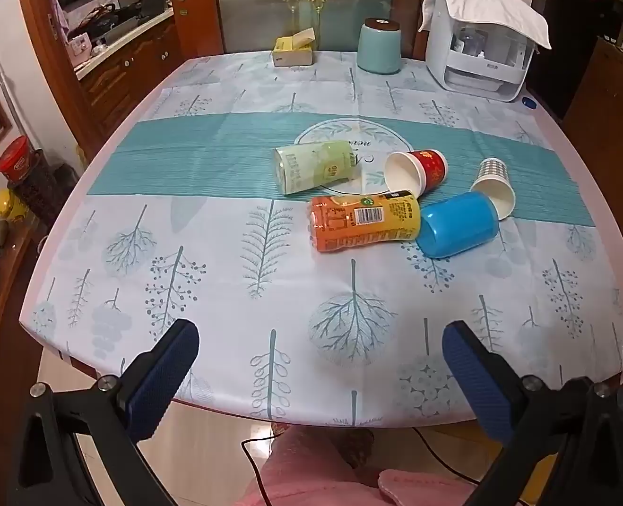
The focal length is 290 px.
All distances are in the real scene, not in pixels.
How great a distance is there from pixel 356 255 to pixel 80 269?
0.432 metres

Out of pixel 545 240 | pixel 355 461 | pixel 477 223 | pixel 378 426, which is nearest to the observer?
pixel 378 426

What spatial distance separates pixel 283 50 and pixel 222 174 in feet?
1.469

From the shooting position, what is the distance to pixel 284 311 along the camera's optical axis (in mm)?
331

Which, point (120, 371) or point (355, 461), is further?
point (355, 461)

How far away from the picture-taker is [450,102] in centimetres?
57.4

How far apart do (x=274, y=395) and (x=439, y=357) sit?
186mm

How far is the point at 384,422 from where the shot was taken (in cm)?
26.4

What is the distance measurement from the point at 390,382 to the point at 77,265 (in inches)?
19.20

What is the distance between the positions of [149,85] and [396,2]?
167.2cm

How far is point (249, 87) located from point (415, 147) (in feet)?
1.379

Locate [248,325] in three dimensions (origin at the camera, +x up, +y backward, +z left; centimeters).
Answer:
(-8.4, -32.2, 7.2)

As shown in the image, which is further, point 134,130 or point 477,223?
point 134,130

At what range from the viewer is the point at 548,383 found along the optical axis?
255 millimetres

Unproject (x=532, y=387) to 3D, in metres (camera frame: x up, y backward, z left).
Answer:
(-0.043, -0.063, -0.066)

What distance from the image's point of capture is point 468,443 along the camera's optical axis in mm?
805

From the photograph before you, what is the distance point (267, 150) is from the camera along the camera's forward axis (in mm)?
475

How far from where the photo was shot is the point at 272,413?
0.273m

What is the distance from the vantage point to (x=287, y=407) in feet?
0.899

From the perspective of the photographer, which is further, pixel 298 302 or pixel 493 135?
pixel 493 135

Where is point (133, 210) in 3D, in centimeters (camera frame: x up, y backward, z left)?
(6.5, -41.6, 29.8)

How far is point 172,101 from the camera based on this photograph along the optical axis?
23.54 inches

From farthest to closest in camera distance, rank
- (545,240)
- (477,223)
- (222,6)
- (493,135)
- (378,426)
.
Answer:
(222,6) → (493,135) → (545,240) → (477,223) → (378,426)
